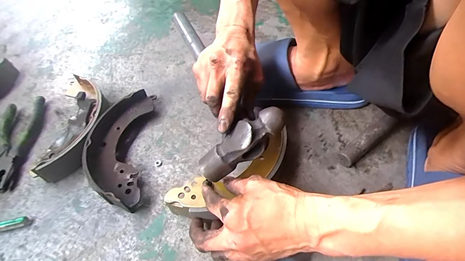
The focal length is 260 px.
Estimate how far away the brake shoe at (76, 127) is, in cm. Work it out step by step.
Edges: (94, 83), (48, 182)
Actual span across the view ~ 19.1 cm
Apparent span = sqrt((94 - 48)**2 + (182 - 83)**2) = 109 px
Distance from the camera = focal length * actual span / apparent span = 260 * 19.1 / 109 = 45.6 cm
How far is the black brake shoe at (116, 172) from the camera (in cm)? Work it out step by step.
Edges: (142, 88), (124, 209)
Actual span across the view ~ 19.3 cm
Apparent span = sqrt((142 - 124)**2 + (209 - 88)**2) = 122 px
Distance from the camera = focal length * actual span / apparent span = 260 * 19.3 / 122 = 41.1 cm
